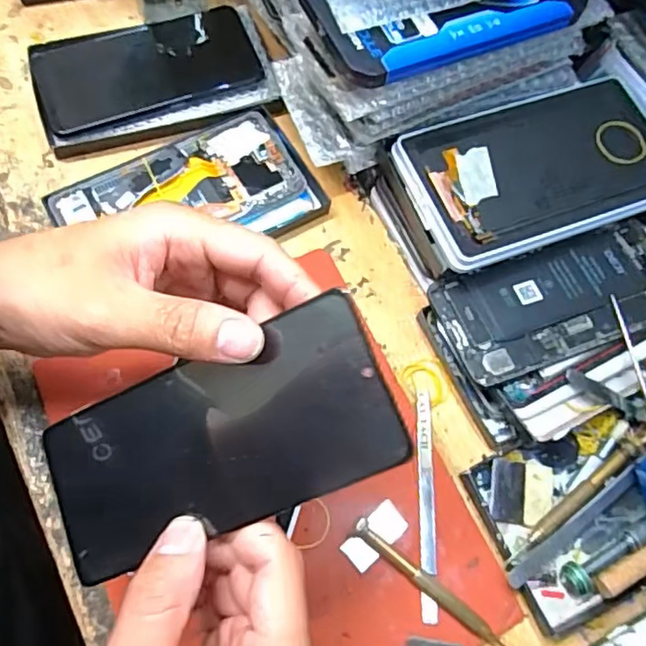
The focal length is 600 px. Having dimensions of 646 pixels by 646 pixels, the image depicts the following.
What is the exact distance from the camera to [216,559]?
0.244m

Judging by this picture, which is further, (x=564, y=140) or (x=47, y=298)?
(x=564, y=140)

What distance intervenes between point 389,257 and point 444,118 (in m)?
0.101

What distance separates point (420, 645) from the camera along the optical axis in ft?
1.100

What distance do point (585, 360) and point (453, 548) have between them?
139mm

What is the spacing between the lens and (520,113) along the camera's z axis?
41.0 cm

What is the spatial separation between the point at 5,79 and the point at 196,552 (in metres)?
0.389

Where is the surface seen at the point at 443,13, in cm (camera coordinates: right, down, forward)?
(6.8, -17.7, 33.6)

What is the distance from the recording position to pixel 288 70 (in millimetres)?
420

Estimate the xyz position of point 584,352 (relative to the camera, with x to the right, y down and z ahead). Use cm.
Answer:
(16.0, 1.7, 37.5)

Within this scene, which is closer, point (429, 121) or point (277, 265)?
point (277, 265)

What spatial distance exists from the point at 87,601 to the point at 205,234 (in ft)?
0.721

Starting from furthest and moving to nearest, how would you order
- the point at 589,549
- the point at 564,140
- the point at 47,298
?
the point at 564,140 > the point at 589,549 > the point at 47,298

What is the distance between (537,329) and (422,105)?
0.522ft

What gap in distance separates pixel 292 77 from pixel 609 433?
12.54 inches

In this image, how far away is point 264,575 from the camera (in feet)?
0.736

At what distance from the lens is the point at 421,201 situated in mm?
375

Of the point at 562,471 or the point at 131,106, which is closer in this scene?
the point at 562,471

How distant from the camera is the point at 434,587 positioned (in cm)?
34.2

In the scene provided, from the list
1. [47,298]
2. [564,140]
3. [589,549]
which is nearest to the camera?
[47,298]

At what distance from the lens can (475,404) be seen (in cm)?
39.2

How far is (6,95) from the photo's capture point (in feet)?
1.405

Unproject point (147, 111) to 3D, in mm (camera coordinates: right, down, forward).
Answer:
(-127, -153, 420)
